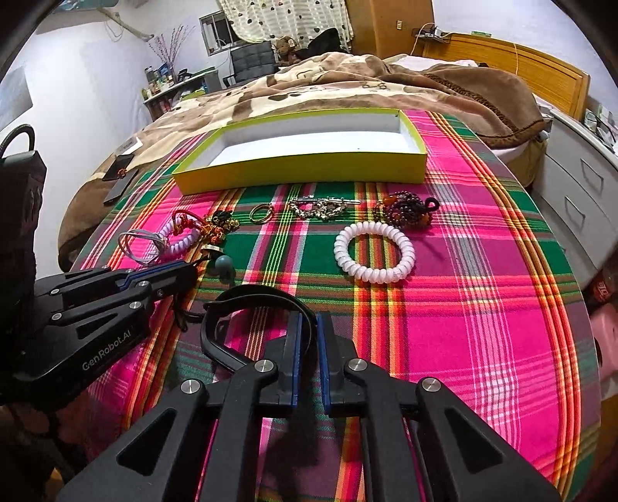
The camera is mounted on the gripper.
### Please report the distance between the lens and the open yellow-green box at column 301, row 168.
21.5 centimetres

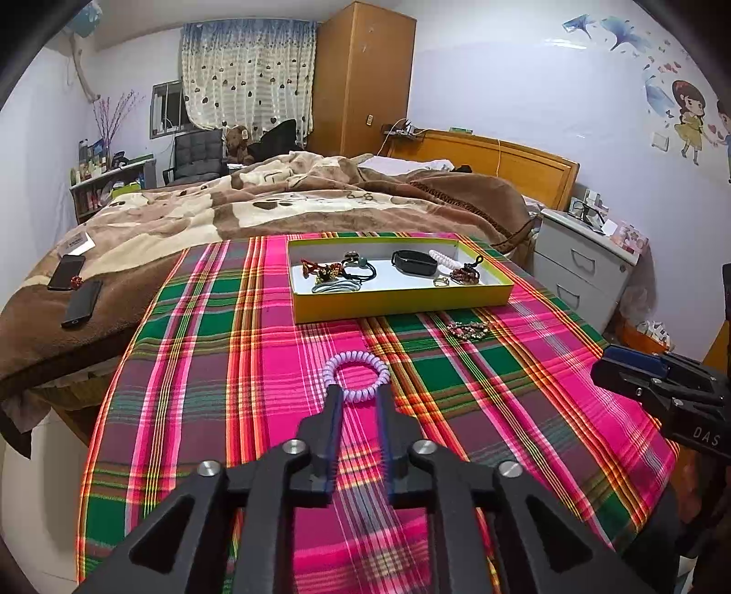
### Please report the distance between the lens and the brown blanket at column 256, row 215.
73.5 centimetres

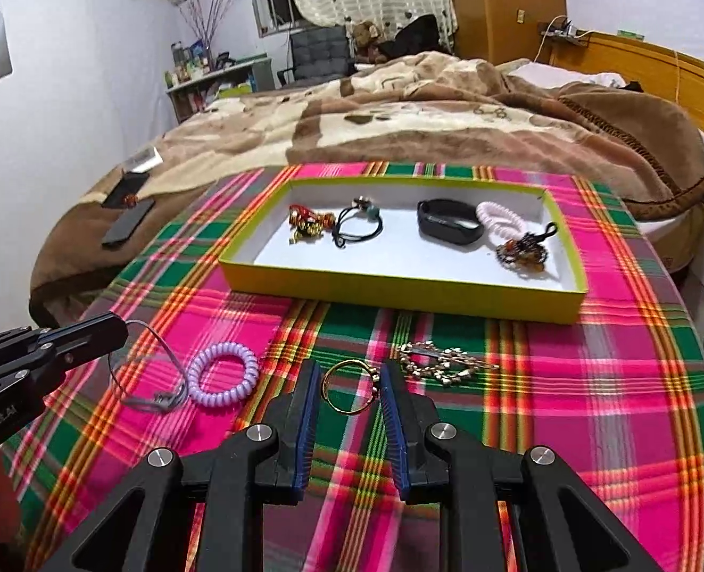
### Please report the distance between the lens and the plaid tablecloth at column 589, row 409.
15.0 centimetres

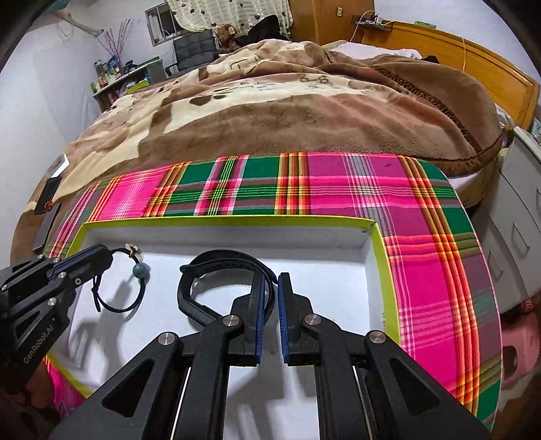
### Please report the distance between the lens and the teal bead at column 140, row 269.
14.4 centimetres

